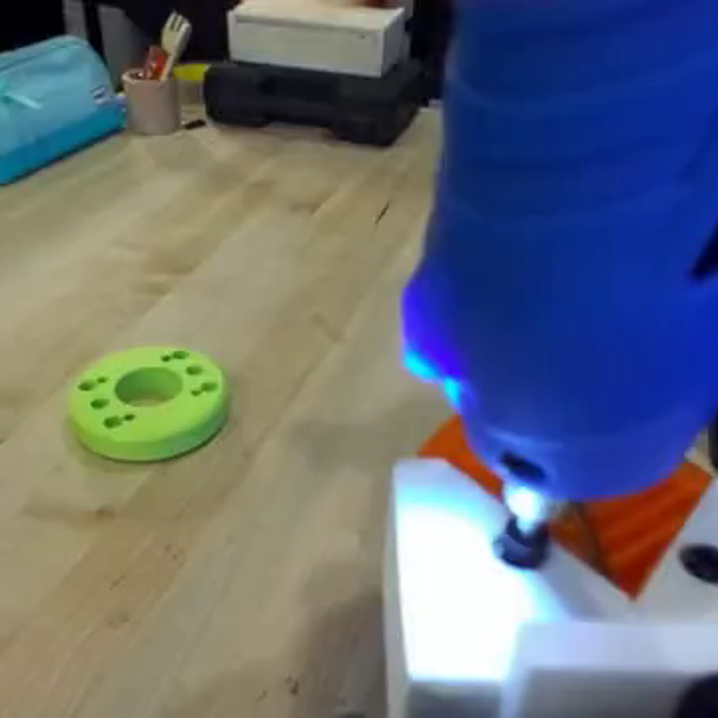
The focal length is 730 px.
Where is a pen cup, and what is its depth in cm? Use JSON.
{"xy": [150, 96], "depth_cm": 80.2}
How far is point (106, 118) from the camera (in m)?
0.80
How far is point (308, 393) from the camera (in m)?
0.46
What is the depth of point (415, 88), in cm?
86.9
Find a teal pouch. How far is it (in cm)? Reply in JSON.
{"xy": [16, 110], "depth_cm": 68.9}
